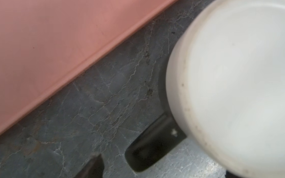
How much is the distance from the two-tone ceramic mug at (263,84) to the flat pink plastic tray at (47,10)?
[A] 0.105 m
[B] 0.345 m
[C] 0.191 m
C
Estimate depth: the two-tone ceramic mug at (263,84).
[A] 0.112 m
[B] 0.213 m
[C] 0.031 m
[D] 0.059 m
D
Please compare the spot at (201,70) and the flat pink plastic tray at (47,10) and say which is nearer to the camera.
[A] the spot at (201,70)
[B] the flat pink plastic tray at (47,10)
A
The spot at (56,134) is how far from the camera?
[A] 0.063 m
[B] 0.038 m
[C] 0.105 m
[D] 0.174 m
D
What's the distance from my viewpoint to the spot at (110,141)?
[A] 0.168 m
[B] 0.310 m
A
